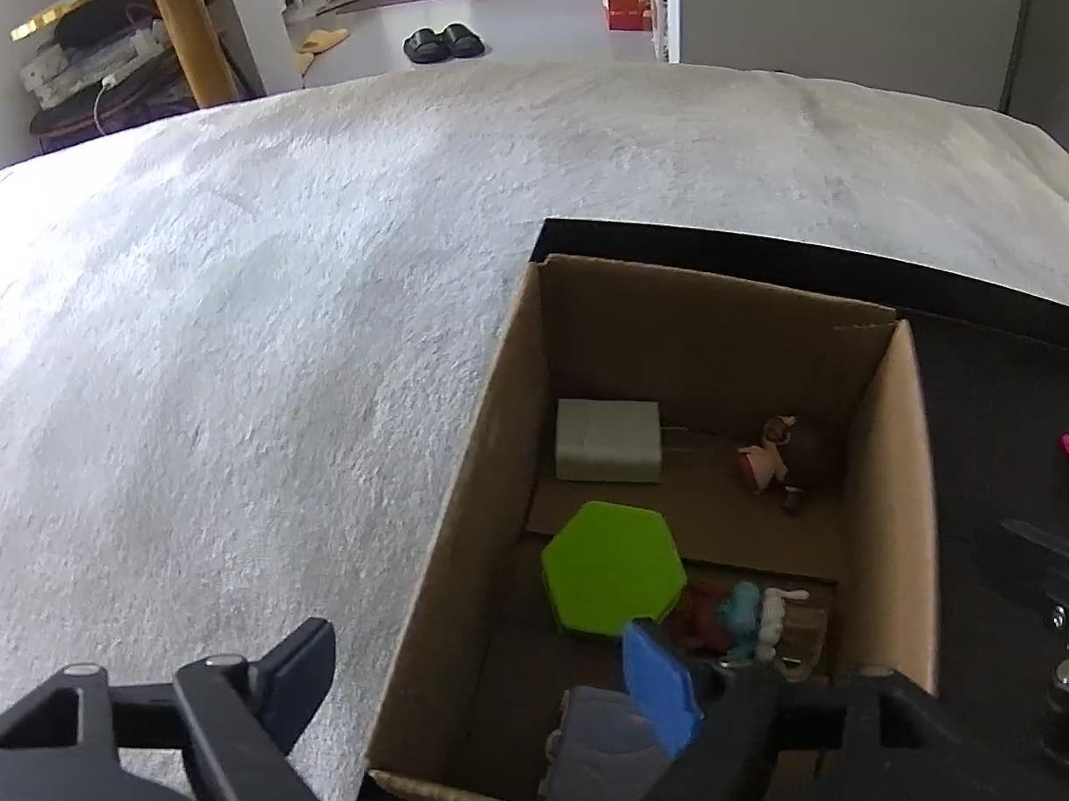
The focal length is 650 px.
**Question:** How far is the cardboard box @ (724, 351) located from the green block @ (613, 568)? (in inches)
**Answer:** 3.9 inches.

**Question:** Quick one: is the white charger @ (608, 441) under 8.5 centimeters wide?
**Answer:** Yes.

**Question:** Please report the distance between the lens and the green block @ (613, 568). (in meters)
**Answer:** 0.205 meters.

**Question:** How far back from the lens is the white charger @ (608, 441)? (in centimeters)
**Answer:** 26.0 centimeters.

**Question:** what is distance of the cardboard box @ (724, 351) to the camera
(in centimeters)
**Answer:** 23.7 centimeters.

